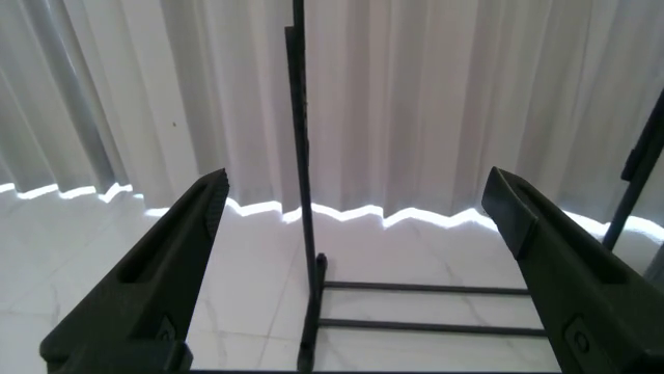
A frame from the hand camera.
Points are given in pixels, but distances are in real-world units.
The direct distance between point (113, 131) and point (27, 157) works out to 0.48 m.
The depth of point (113, 131) is 1.38 m.
The front-to-back separation from point (314, 275) back to point (433, 46) is 0.18 m.
In the real scene, point (314, 275) and point (150, 202) are separated by 0.93 m, point to point.
The z-distance from the camera to point (150, 202) is 1.45 m.
A straight line from point (433, 46) to point (30, 166) would be 1.77 m long.
Point (27, 157) is at a depth of 1.49 m.
